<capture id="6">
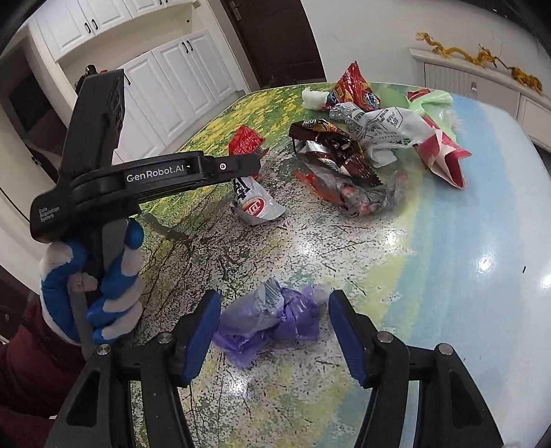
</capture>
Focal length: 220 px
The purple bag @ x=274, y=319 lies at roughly 10.5 centimeters from the camera.
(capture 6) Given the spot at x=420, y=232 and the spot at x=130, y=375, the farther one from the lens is the spot at x=420, y=232.
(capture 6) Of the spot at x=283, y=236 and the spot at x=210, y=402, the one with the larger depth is the spot at x=283, y=236.
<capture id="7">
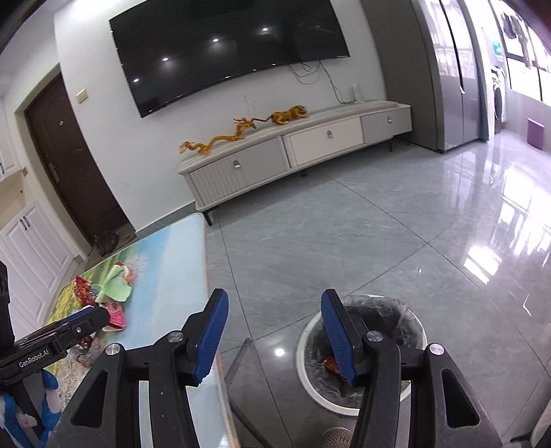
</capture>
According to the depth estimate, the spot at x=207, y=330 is 8.1 centimeters from the camera.
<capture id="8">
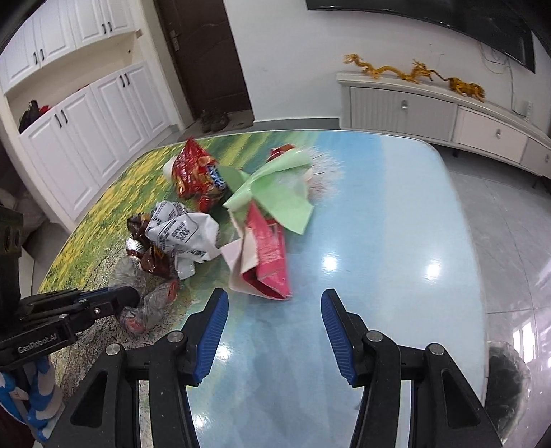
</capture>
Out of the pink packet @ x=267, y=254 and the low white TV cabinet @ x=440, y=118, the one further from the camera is the low white TV cabinet.
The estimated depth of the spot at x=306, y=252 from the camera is 16.8 centimeters.
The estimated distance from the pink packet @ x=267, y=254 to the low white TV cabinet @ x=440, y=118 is 121.0 centimeters.
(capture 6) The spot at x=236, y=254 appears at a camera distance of 16.5 centimeters.
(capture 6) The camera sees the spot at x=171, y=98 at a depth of 148.3 centimeters.
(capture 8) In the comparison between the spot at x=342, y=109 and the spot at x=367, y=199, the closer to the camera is the spot at x=367, y=199.
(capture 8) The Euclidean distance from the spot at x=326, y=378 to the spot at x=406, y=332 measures 5.8 centimeters.
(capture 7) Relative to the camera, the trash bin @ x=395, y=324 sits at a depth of 34.1 centimeters.
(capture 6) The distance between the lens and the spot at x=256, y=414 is 8.8 centimeters.
